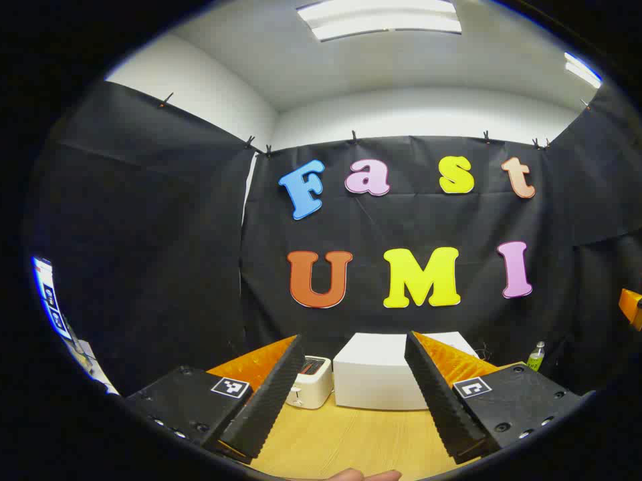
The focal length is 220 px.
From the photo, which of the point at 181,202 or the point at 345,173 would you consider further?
the point at 345,173

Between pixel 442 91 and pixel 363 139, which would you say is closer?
pixel 363 139

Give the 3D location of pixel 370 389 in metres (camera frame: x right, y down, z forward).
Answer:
(0.110, 0.460, 0.437)

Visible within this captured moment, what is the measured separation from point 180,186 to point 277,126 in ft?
5.455

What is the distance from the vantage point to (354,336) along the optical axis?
0.739 metres

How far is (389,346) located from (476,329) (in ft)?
1.501

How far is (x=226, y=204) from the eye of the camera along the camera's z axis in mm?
1080

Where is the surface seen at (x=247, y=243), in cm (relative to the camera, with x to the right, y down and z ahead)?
(-40.7, 1.8, 113.6)

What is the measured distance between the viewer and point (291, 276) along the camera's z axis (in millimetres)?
1027

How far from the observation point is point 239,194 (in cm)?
115.3

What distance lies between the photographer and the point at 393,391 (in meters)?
0.412

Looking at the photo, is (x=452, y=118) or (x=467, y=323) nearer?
(x=467, y=323)

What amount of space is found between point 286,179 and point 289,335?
0.959 meters

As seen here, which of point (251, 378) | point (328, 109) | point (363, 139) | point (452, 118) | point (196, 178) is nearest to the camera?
point (251, 378)

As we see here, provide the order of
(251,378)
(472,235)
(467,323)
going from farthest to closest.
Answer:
(472,235)
(467,323)
(251,378)

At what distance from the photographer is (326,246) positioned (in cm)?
102.2

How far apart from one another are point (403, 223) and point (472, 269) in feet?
1.334

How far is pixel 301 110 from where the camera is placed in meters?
1.998

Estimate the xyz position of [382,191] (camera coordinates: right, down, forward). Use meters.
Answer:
(0.296, -0.279, 0.999)

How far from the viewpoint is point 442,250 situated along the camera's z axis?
0.844 m

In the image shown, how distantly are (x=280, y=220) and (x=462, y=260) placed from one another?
0.938 m

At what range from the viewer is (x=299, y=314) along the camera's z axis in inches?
38.09

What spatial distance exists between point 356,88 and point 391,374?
8.573 ft
